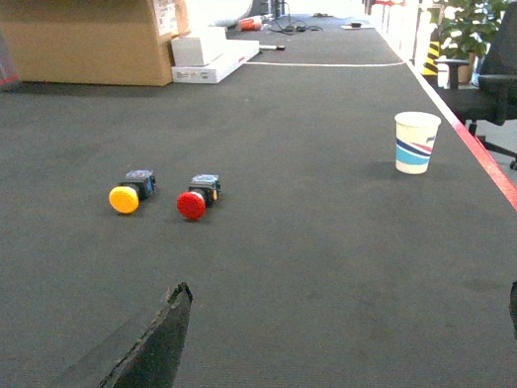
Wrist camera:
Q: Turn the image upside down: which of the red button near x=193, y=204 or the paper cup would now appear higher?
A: The red button
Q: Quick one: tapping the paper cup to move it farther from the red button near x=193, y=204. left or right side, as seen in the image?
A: Left
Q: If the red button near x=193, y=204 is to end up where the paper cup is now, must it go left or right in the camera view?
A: Right
